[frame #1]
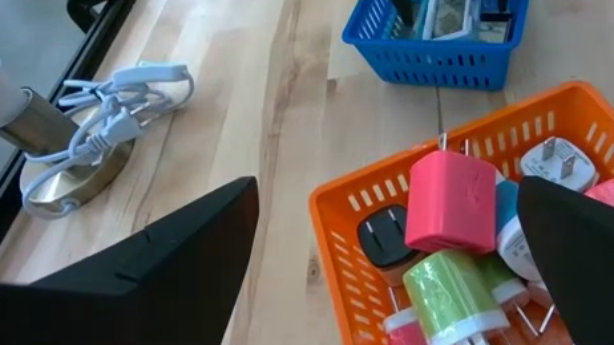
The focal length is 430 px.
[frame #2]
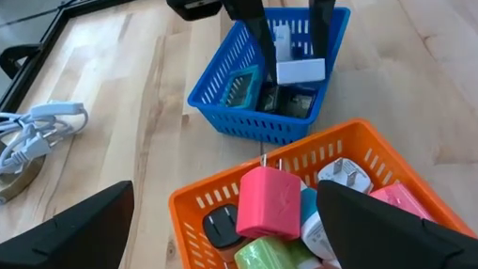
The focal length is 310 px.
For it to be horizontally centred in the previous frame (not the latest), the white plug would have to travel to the left.
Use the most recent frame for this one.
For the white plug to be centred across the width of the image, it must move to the left.
